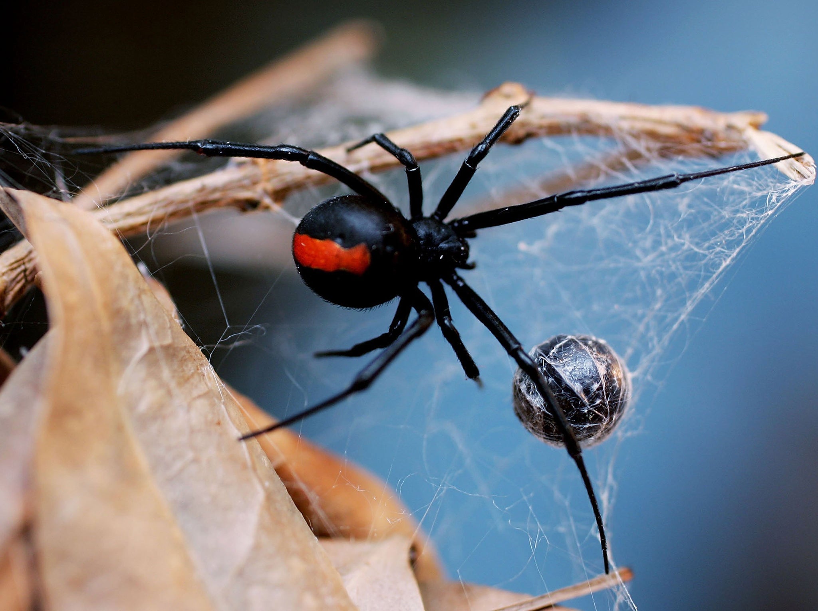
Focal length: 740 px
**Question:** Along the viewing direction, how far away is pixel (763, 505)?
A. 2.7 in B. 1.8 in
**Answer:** A

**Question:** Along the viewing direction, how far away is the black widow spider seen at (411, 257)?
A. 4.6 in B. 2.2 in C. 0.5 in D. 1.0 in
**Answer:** B

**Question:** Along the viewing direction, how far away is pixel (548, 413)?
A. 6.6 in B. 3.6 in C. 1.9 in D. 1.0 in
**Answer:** C

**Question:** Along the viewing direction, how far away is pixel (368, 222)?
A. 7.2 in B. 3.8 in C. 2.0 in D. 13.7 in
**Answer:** C

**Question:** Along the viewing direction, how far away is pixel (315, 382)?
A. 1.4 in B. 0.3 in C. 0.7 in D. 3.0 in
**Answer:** D

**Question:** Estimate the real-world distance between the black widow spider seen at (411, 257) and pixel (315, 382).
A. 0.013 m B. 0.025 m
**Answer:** B

